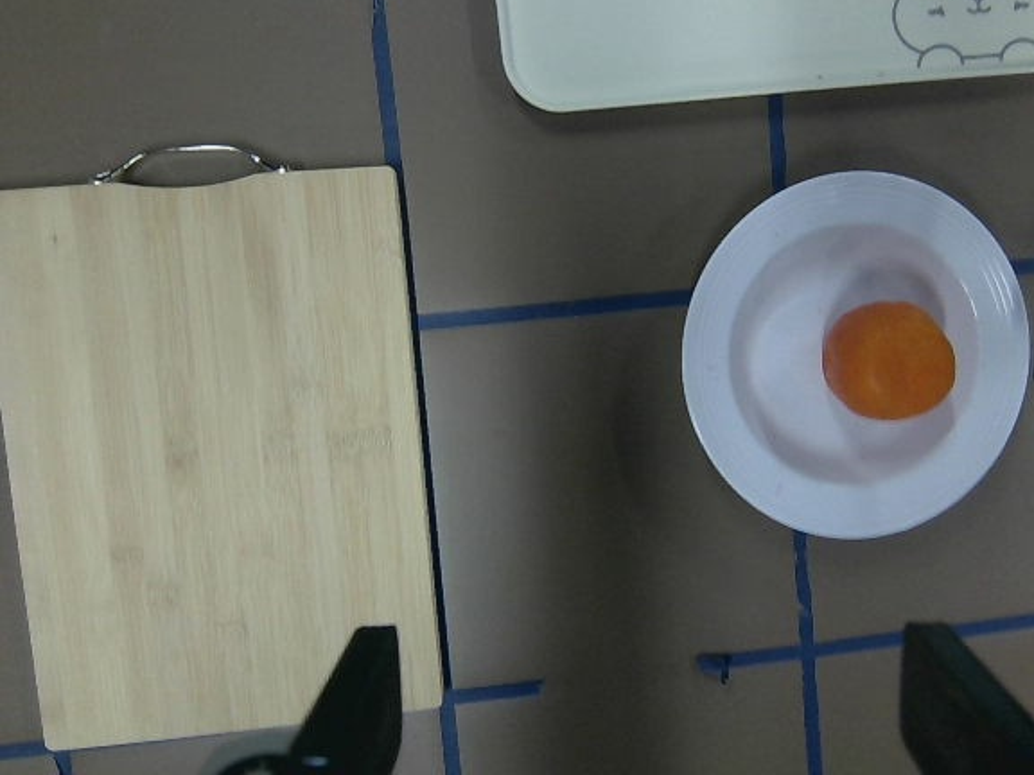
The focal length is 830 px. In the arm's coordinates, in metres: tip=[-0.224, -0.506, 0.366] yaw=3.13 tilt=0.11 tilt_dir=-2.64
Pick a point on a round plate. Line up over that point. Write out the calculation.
Round plate: pixel (844, 241)
Where the gripper would land: (547, 405)
Error right in the picture ≈ 0.186 m
Error up in the picture ≈ 0.100 m
Picture right, in the arm's axes = (cos(yaw), sin(yaw)) = (cos(3.13), sin(3.13)) = (-1.000, 0.012)
Picture up, in the arm's axes = (-sin(yaw), cos(yaw)) = (-0.012, -1.000)
Move = error right × picture right + error up × picture up = 0.186 × (-1.000, 0.012) + 0.100 × (-0.012, -1.000) = (-0.187, -0.098) m
Goal = tip + move = (-0.224, -0.506) + (-0.187, -0.098) = (-0.411, -0.604) m
Distance to move = √((-0.187)² + (-0.098)²) = 0.211 m
Lined up already (within 0.02 m)? 0.211 ≥ 0.02, so no
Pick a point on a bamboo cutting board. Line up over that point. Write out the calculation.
Bamboo cutting board: pixel (209, 402)
Where the gripper would land: (547, 405)
Error right in the picture ≈ -0.205 m
Error up in the picture ≈ 0.009 m
Picture right, in the arm's axes = (cos(yaw), sin(yaw)) = (cos(3.13), sin(3.13)) = (-1.000, 0.012)
Picture up, in the arm's axes = (-sin(yaw), cos(yaw)) = (-0.012, -1.000)
Move = error right × picture right + error up × picture up = -0.205 × (-1.000, 0.012) + 0.009 × (-0.012, -1.000) = (0.205, -0.011) m
Goal = tip + move = (-0.224, -0.506) + (0.205, -0.011) = (-0.019, -0.517) m
Distance to move = √(0.205² + (-0.011)²) = 0.205 m
Lined up already (within 0.02 m)? 0.205 ≥ 0.02, so no
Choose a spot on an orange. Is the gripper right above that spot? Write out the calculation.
Orange: pixel (887, 357)
Where the gripper would land: (547, 405)
Error right in the picture ≈ 0.192 m
Error up in the picture ≈ 0.030 m
Picture right, in the arm's axes = (cos(yaw), sin(yaw)) = (cos(3.13), sin(3.13)) = (-1.000, 0.012)
Picture up, in the arm's axes = (-sin(yaw), cos(yaw)) = (-0.012, -1.000)
Move = error right × picture right + error up × picture up = 0.192 × (-1.000, 0.012) + 0.030 × (-0.012, -1.000) = (-0.192, -0.028) m
Goal = tip + move = (-0.224, -0.506) + (-0.192, -0.028) = (-0.416, -0.534) m
Distance to move = √((-0.192)² + (-0.028)²) = 0.194 m
Lined up (within 0.02 m)? 0.194 ≥ 0.02, so no
